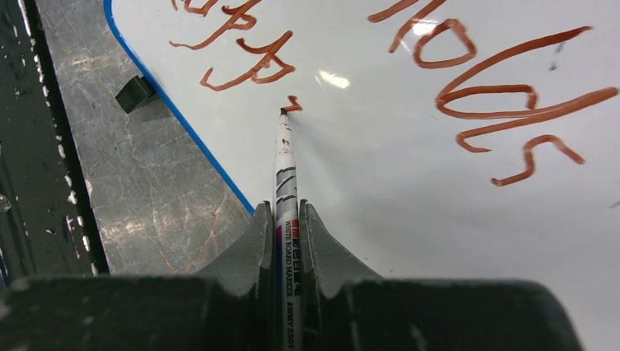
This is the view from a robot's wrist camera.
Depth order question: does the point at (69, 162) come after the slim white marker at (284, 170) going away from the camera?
yes

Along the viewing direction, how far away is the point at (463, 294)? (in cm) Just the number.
3.3

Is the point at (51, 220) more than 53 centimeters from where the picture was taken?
no

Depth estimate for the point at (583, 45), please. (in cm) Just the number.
11.5

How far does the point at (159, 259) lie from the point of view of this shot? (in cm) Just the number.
25.2

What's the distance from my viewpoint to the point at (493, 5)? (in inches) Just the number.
4.7

